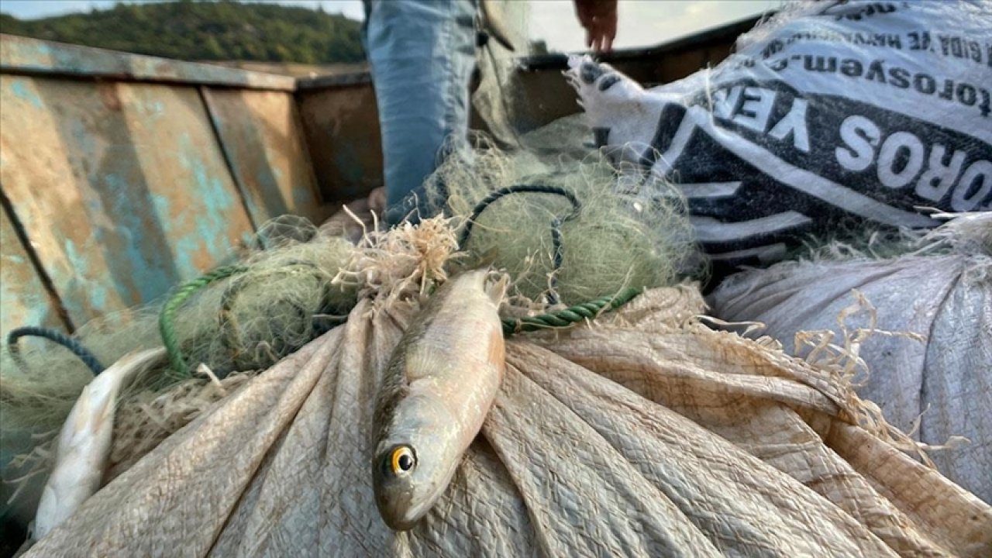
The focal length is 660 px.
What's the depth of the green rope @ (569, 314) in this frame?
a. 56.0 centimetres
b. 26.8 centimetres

a

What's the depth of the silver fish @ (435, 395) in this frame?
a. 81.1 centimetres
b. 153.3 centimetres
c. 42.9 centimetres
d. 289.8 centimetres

c

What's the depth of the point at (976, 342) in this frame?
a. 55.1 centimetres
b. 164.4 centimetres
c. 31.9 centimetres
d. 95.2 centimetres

a

